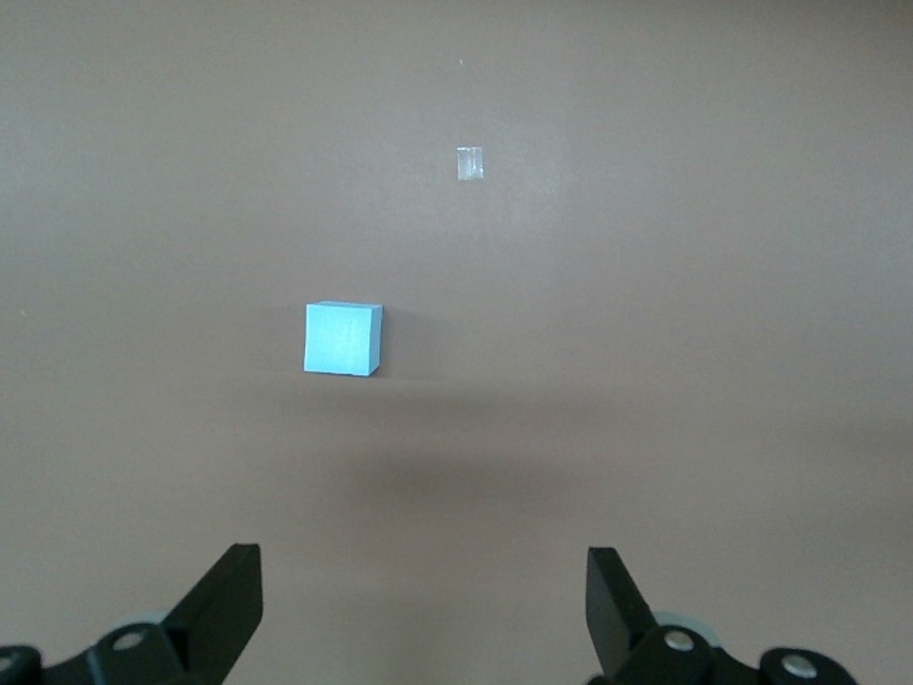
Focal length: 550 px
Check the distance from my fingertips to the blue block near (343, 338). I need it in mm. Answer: 352 mm
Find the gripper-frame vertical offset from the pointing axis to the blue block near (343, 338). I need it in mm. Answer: up by 42 mm
